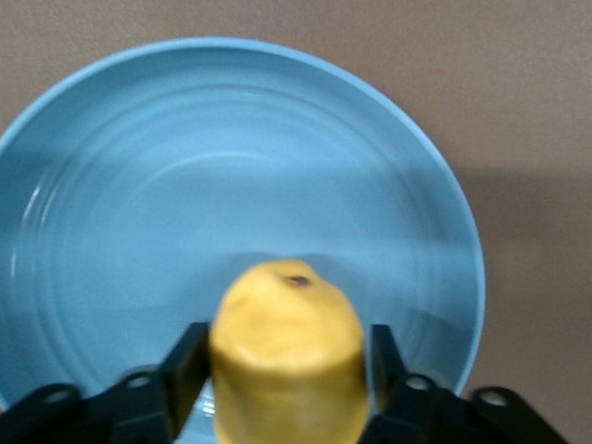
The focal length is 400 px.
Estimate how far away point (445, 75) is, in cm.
15.8
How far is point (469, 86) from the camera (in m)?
0.16
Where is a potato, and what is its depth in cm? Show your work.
Pixel: (286, 346)
Opposite edges: (208, 351), (363, 351)
Size in pixels = 363 - 208 = 155 px
True size ≈ 5.5 cm
Depth = focal length × true size / size in pixels = 400 × 5.5 / 155 = 14.2 cm
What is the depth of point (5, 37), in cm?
15.5
